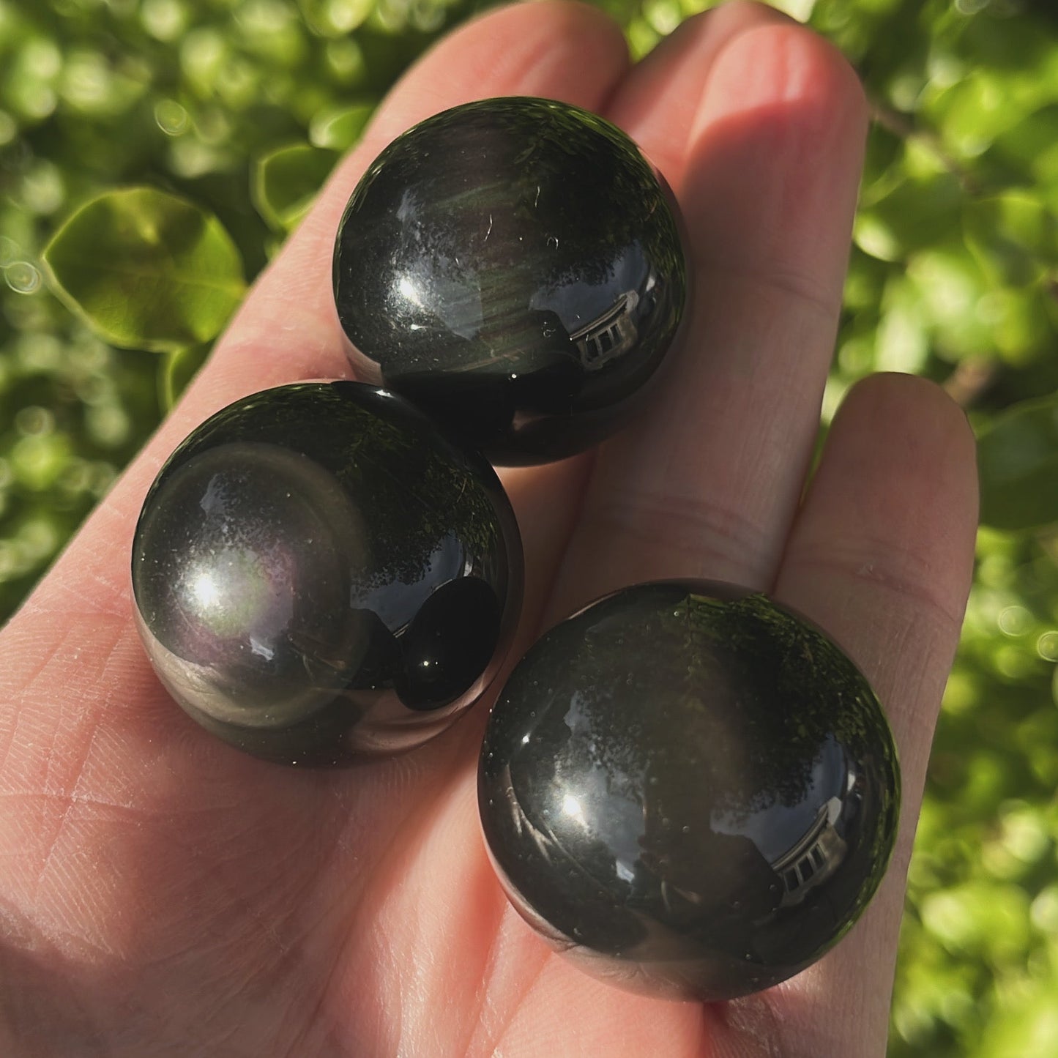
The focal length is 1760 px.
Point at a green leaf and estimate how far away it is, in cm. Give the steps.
Pixel: (147, 270)
Endpoints: (50, 242), (240, 295)
Size in the image = sqrt((240 - 50)^2 + (295 - 242)^2) = 197 px
Physical size ≈ 2.2 cm
Distance from the camera = focal length * physical size / size in the image = 1760 * 2.2 / 197 = 19.7 cm
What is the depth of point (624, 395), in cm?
18.1
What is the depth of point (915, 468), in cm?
18.7
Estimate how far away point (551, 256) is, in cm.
17.0
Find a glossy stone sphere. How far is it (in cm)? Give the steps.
Pixel: (687, 791)
Endpoints: (523, 660), (853, 920)
Size in the image = sqrt((853 - 523)^2 + (920 - 660)^2) = 420 px
Physical size ≈ 3.8 cm
Distance from the camera = focal length * physical size / size in the image = 1760 * 3.8 / 420 = 15.9 cm
